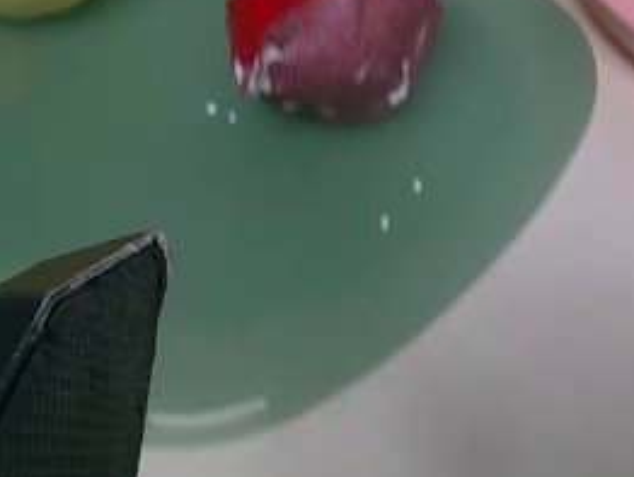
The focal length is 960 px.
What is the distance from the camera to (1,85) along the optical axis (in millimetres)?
286

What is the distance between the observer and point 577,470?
20.6cm

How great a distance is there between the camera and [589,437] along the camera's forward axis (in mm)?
211

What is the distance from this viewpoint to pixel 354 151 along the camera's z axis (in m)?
0.27

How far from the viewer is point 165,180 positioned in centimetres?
26.1

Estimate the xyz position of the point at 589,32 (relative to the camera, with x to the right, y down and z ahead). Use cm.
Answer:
(8.7, -6.6, 29.7)

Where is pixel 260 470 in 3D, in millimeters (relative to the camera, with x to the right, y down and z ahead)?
(-12, 49, 209)

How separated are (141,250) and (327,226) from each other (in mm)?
155

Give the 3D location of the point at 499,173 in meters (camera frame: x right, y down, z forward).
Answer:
(0.050, -0.018, 0.259)

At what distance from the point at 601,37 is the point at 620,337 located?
0.369ft

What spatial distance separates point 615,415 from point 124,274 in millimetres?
153

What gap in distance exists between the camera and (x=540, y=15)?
0.30 metres

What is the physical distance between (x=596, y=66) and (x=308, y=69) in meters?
0.10

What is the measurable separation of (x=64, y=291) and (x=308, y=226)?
171 millimetres

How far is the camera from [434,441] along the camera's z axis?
0.694 feet

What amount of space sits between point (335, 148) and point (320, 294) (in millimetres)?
49

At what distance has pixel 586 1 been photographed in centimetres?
29.3

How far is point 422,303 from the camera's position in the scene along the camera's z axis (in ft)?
0.77
